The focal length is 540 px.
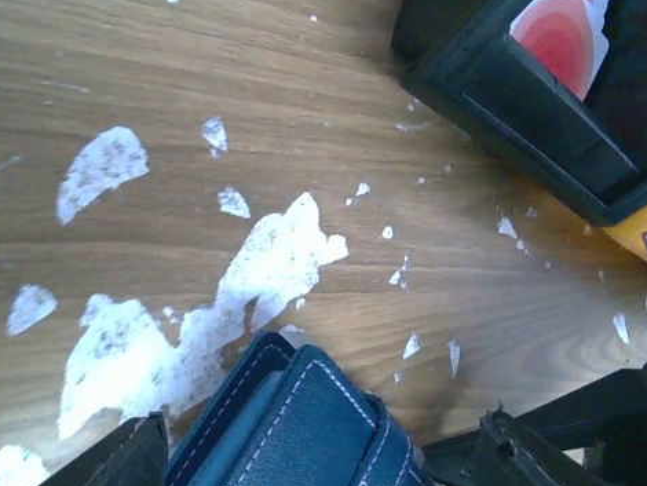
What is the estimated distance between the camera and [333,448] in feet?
0.470

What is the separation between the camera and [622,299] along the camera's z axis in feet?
0.949

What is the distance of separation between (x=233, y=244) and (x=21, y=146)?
0.057 meters

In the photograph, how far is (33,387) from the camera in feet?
0.392

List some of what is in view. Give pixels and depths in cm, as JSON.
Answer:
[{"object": "card holder", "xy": [289, 470], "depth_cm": 13.1}]

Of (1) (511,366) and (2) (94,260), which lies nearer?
(2) (94,260)

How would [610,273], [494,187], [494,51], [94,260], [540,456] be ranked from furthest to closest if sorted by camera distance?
1. [610,273]
2. [494,187]
3. [494,51]
4. [94,260]
5. [540,456]

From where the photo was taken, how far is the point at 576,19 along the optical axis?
21.5 centimetres

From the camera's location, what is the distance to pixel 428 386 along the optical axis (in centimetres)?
19.8

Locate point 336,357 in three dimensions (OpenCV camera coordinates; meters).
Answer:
(0.004, 0.036, 0.172)

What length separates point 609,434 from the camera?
172 millimetres

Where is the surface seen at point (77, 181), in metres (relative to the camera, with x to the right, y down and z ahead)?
(-0.057, -0.014, 0.125)

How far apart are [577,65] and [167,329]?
7.54 inches

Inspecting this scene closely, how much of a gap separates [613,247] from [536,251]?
71 millimetres

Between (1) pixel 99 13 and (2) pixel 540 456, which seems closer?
(2) pixel 540 456

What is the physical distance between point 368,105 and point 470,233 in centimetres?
6.8

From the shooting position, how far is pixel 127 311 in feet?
0.434

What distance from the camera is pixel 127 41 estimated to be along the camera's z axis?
13.2 cm
